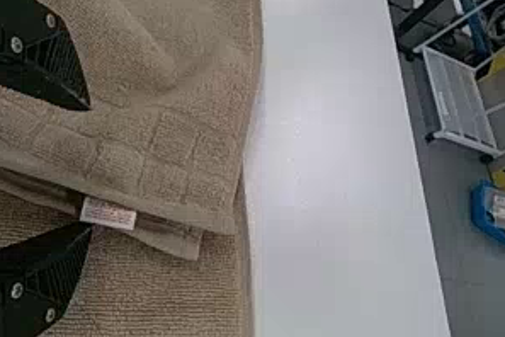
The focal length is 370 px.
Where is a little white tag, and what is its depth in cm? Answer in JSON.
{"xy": [101, 213], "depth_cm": 18.8}
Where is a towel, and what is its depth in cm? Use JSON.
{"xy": [160, 17], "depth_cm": 26.2}
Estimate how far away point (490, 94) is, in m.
1.970
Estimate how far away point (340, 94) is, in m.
0.338
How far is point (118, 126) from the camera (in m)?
0.209
